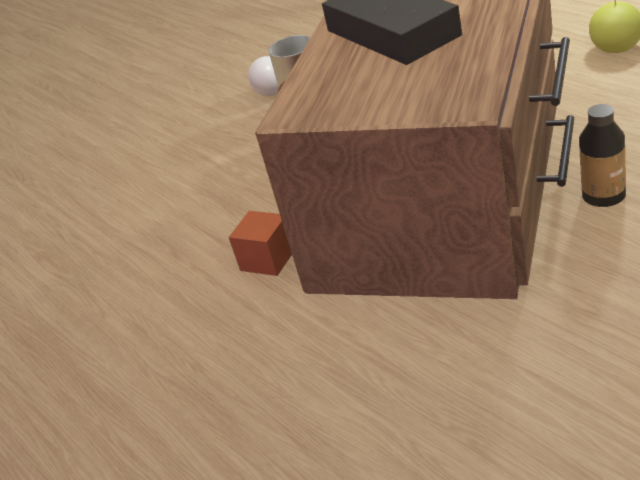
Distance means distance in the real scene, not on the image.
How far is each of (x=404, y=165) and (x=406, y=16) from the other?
0.661ft

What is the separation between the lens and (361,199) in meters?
1.035

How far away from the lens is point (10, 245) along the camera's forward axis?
1396mm

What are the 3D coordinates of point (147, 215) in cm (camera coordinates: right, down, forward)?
(-25.7, -3.6, 137.8)

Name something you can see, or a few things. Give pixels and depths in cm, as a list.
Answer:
- box (395, 25): 106.5 cm
- cube (260, 243): 117.0 cm

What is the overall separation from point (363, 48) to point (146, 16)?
3.314 ft

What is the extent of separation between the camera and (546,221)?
1.166m

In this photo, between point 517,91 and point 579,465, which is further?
point 517,91

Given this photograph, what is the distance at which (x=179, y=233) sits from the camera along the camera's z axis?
1.323 metres

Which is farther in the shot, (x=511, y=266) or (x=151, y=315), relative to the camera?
(x=151, y=315)

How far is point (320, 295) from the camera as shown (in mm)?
1148

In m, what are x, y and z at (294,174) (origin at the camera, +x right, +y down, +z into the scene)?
(-0.029, -0.074, 1.039)

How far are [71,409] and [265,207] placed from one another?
0.406 meters

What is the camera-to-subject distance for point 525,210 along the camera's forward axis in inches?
41.05

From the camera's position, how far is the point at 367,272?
3.624 ft

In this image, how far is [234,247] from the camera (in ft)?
3.925

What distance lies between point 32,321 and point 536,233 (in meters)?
0.669

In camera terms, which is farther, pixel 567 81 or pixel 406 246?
pixel 567 81
